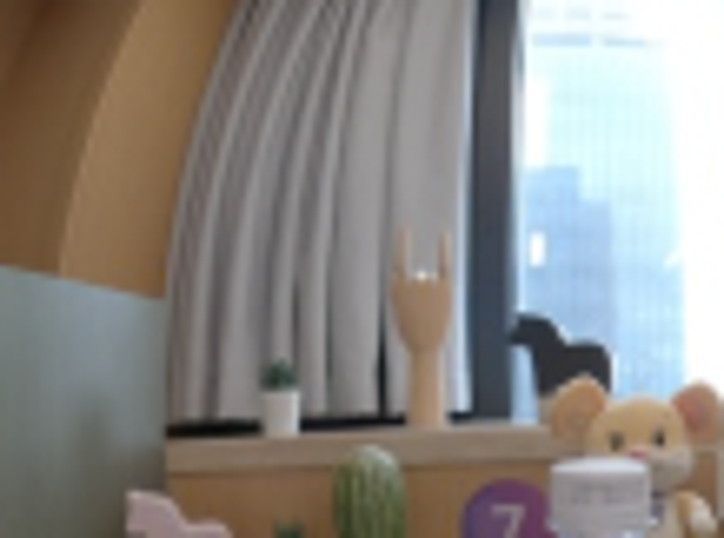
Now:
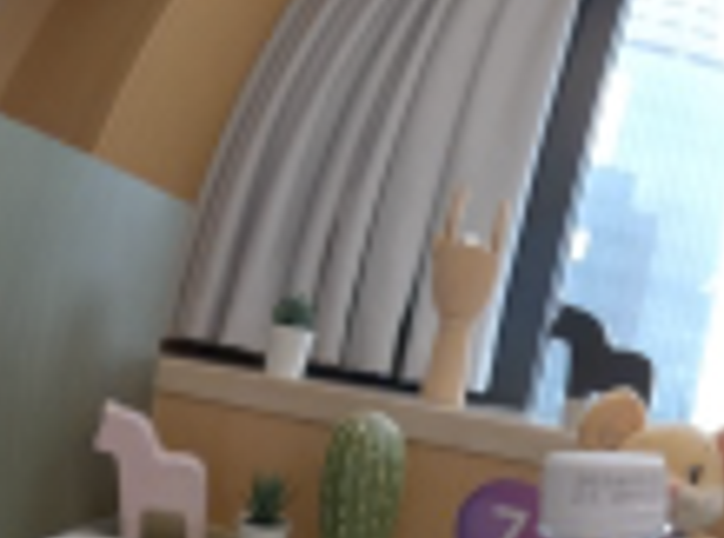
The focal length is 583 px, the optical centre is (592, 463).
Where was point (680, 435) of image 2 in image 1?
[639, 407]
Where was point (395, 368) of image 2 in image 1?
[381, 405]
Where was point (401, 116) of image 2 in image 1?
[334, 174]
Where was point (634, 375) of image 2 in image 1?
[590, 362]
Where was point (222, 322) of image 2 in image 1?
[214, 399]
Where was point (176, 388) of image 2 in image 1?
[186, 468]
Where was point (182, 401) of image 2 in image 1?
[195, 478]
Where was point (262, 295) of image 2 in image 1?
[245, 367]
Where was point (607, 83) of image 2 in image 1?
[519, 96]
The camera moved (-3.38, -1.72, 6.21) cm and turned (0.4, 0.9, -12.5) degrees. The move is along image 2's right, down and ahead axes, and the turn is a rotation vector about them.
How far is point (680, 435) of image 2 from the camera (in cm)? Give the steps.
Same point in image 1: (639, 407)
Lens distortion: small
Corrected for the turn = (639, 407) rotated by (-0.4, -0.9, 12.5) degrees = (640, 422)
Disparity in x = 640 - 680 = -40 px
Pixels from centre = 640 - 592 = 48 px
Depth = (focal length * move right - pixels from centre * move ahead) / disparity = (583 * (-3.38) - 48 * 6.21) / (-40) = (-1970.54 - 298.08) / (-40) = -2268.62 / (-40) = 56.7 cm
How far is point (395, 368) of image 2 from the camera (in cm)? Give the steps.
Same point in image 1: (381, 405)
Lens distortion: too large to triangulate
Depth ≈ 91.1 cm
